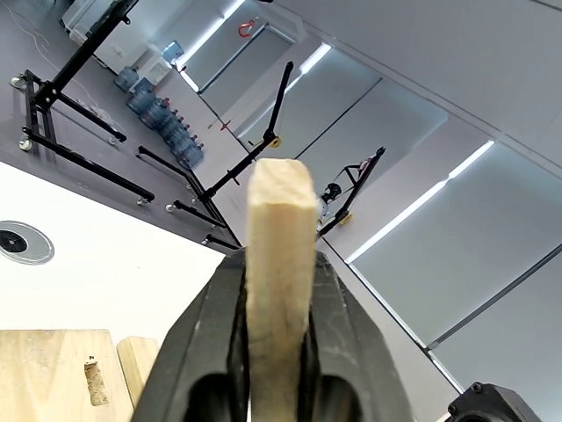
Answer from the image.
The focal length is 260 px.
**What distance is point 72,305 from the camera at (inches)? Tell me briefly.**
The estimated depth of point 72,305 from the camera is 10.9 in.

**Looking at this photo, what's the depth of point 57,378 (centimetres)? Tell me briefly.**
The estimated depth of point 57,378 from the camera is 19.2 cm.

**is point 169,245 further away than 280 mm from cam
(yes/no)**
Yes

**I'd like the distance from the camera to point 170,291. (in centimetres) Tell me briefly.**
The z-distance from the camera to point 170,291 is 42.9 cm.

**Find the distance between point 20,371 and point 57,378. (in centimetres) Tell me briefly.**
A straight line from point 20,371 to point 57,378 would be 2.4 cm long.

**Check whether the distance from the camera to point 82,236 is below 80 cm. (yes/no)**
Yes

